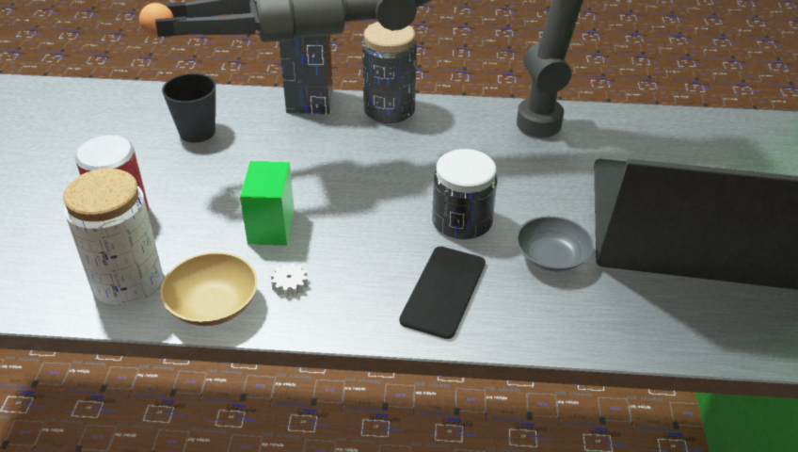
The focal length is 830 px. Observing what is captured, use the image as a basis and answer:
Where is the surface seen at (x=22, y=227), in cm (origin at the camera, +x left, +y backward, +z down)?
(50.9, -112.3, 0.2)

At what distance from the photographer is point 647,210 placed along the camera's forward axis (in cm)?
96.6

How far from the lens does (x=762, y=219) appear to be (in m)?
0.948

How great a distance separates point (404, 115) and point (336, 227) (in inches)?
10.35

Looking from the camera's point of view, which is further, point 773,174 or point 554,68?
point 554,68

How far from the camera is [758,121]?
1.325 metres

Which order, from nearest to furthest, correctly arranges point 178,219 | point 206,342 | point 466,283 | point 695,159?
point 206,342 → point 466,283 → point 178,219 → point 695,159

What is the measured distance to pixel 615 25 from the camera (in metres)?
3.090

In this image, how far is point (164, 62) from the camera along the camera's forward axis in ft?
9.415

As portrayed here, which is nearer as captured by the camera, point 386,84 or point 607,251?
point 607,251

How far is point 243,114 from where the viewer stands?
1.326 m

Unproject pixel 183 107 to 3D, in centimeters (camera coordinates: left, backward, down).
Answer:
(31.4, -121.3, -17.2)

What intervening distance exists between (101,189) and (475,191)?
450 mm

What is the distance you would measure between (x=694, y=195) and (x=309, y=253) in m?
0.482

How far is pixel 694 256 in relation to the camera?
3.363ft

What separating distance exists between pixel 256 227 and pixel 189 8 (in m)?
0.296

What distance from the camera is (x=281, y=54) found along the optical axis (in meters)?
1.257
